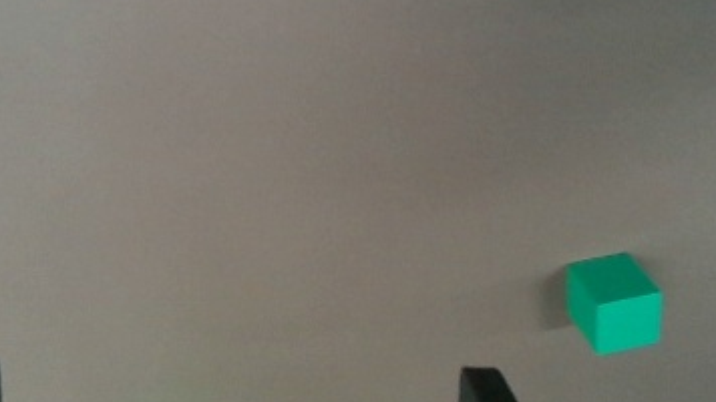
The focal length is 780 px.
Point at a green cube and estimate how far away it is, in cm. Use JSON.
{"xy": [616, 302], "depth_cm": 56.2}
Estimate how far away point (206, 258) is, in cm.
56.6
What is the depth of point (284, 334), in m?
0.603
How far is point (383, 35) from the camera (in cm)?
50.6
